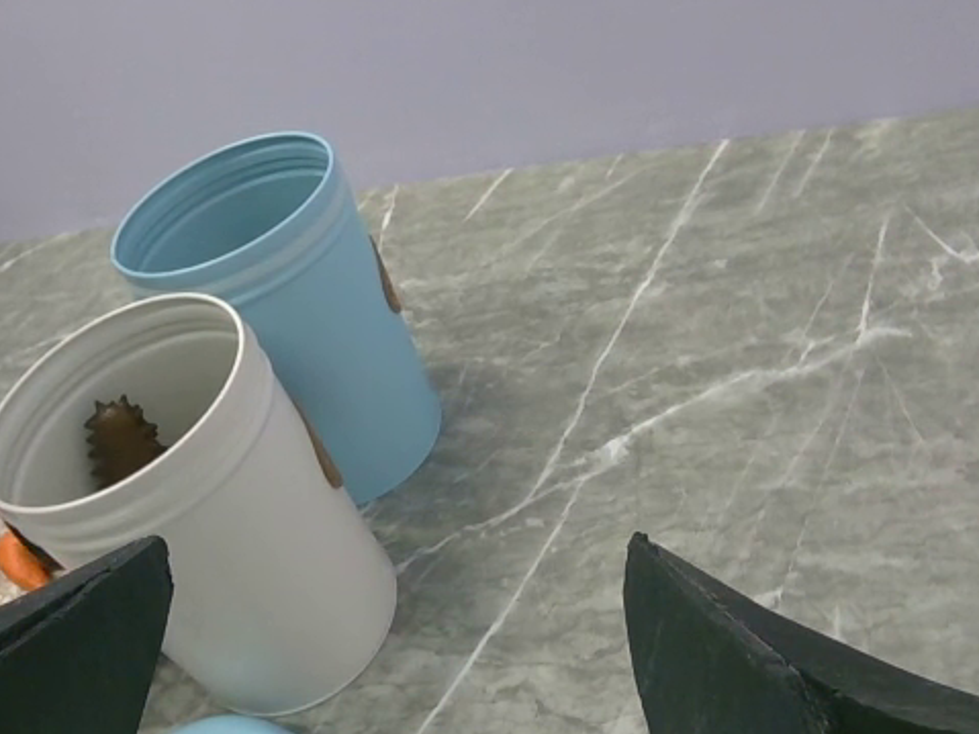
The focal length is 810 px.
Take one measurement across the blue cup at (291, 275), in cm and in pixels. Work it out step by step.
Real size ~ 17.7 cm
Edge pixels: (180, 170), (440, 415)
Size in pixels = sqrt((440 - 180)**2 + (415 - 170)**2) = 357 px
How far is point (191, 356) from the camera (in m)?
0.324
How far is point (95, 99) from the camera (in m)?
0.655
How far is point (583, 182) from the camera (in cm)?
54.9
